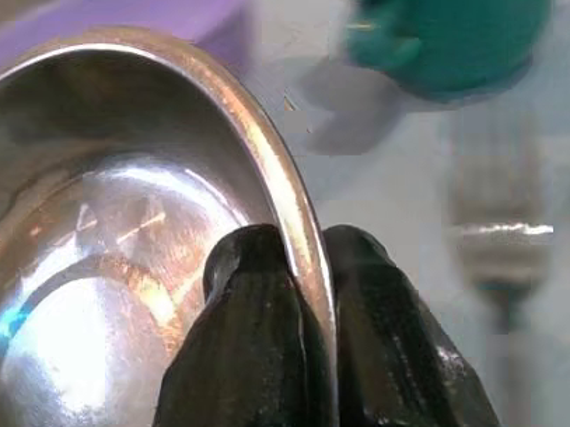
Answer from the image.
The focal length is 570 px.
### Which is farther away in this picture, the point at column 567, row 410 or the metal fork near column 497, row 244? Format: JSON
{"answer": "metal fork near column 497, row 244"}

### For this image, determine the depth of the point at column 430, row 42. (in metres) Format: JSON
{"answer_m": 0.204}

### Which of the two, the point at column 348, row 164 or the point at column 566, row 230, is further from the camera? Format: JSON
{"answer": "point at column 348, row 164"}

